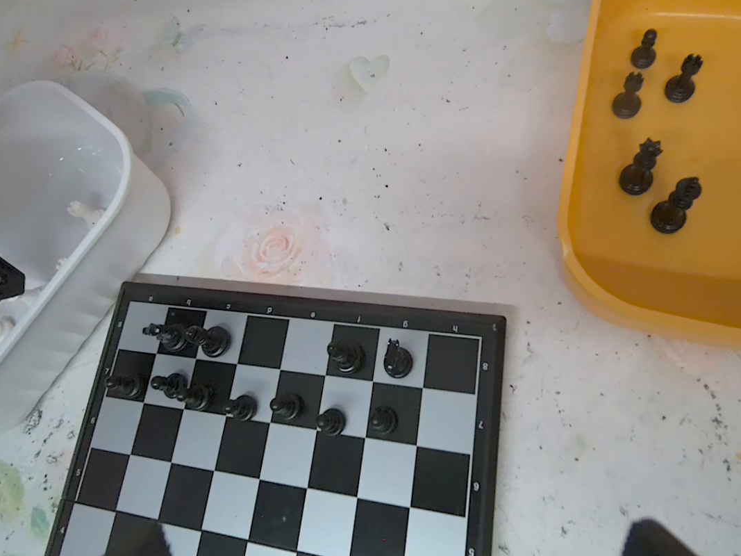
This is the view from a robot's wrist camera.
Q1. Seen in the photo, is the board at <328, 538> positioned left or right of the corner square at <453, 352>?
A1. left

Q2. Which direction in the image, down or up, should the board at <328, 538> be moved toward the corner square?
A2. up

